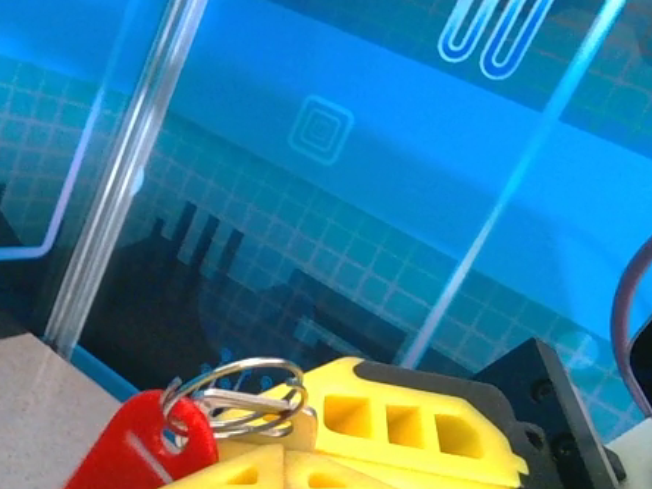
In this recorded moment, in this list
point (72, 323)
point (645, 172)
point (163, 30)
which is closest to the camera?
point (645, 172)

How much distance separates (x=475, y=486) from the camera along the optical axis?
0.108 meters

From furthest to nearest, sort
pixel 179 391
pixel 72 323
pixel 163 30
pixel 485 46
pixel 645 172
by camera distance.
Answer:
pixel 72 323, pixel 163 30, pixel 485 46, pixel 645 172, pixel 179 391

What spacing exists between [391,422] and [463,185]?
1.995 ft

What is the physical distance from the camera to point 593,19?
64.7 cm

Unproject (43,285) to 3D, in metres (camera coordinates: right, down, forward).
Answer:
(-0.430, 0.062, 0.832)

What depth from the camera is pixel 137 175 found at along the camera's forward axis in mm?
849

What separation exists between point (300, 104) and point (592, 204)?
0.371 meters

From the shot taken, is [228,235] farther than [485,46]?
Yes

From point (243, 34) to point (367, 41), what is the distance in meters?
0.178

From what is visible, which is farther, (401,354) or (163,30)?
(163,30)

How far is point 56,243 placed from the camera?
32.15 inches

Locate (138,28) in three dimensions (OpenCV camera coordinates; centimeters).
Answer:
(-25.5, -29.3, 76.8)

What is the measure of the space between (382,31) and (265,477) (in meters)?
0.714

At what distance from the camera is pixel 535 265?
2.216 ft

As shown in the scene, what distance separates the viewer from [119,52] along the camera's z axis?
758 millimetres

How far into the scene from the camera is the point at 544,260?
2.207 feet

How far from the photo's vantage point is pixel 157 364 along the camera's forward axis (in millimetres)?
858

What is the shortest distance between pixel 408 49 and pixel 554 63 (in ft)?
0.539

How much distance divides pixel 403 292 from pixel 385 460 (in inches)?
24.75

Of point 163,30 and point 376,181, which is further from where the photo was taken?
point 163,30

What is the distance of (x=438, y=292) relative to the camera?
28.08 inches

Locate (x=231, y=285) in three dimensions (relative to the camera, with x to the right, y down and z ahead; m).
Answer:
(-0.136, 0.059, 0.810)
